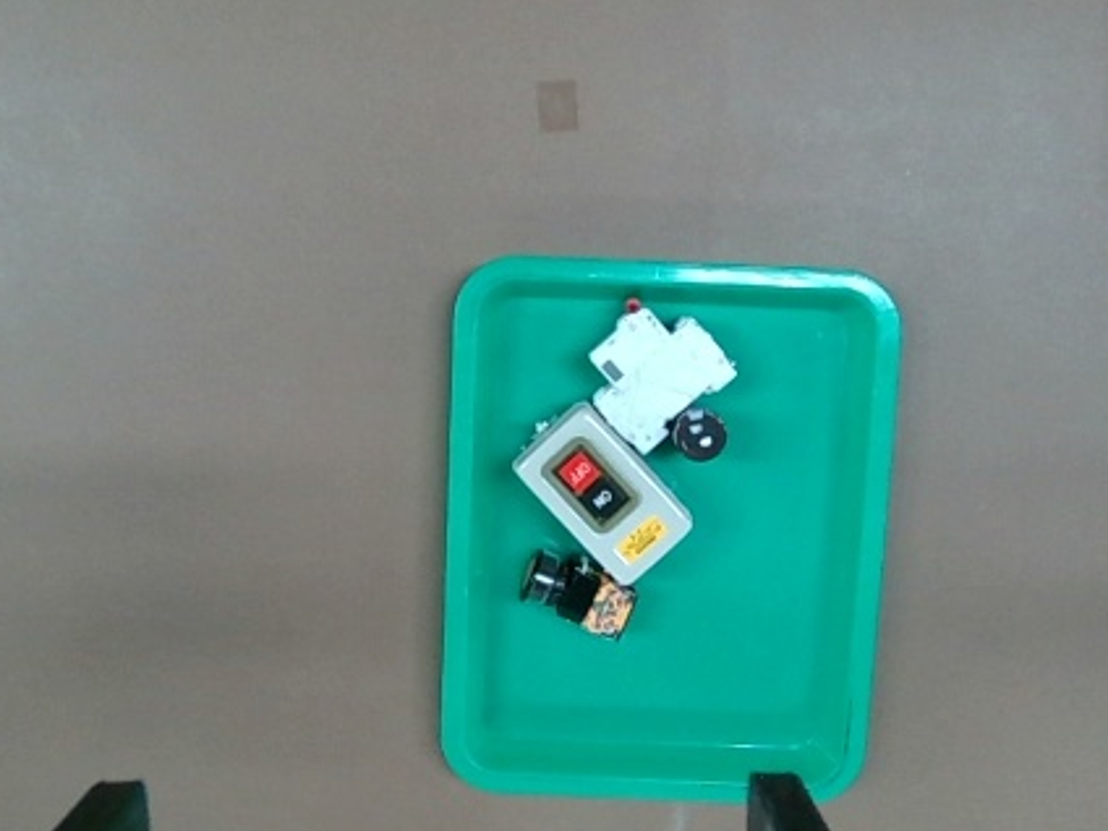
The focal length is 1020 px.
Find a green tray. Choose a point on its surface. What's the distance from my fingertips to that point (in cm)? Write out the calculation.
Where the fingertips would meet: pixel (454, 796), depth ≈ 16.4 cm
Green tray: pixel (738, 675), depth ≈ 64.4 cm
Forward = object depth - fingertip depth = 64.4 - 16.4 = 48.0 cm
Right of the fingertips ≈ 15.1 cm
Down from the fingertips ≈ 10.4 cm
Total distance = √(forward² + right² + down²) = √(48.0² + 15.1² + 10.4²) = 51.4 cm
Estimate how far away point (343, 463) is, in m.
0.633
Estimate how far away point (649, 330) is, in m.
0.588
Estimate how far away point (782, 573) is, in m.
0.636
